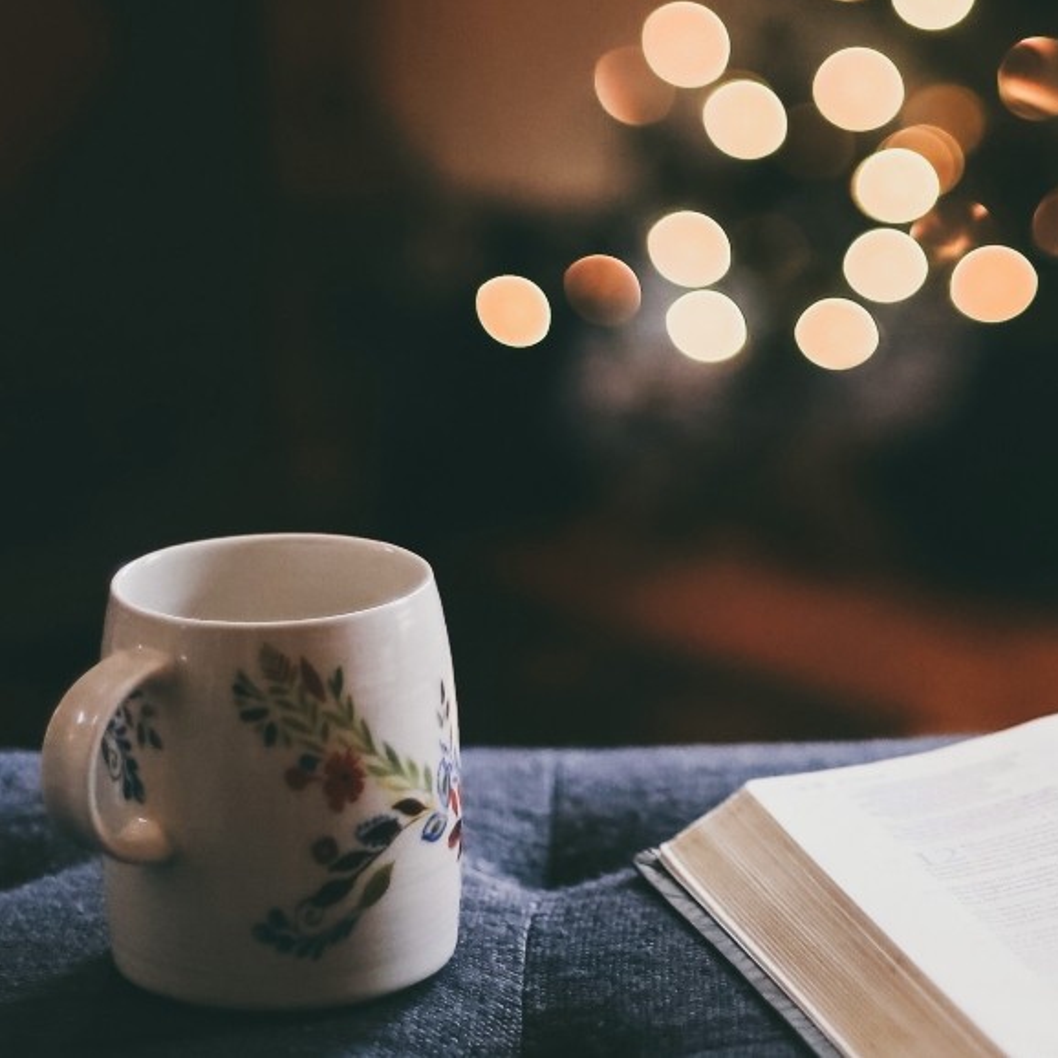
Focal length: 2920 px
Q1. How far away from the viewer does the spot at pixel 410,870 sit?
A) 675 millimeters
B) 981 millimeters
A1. A

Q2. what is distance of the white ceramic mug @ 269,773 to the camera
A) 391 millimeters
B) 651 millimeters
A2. B

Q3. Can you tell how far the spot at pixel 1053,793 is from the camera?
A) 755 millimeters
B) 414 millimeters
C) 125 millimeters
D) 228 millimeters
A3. A

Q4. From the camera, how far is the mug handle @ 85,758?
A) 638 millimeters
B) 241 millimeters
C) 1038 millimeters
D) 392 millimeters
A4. A

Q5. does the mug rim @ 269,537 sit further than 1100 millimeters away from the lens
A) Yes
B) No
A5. B

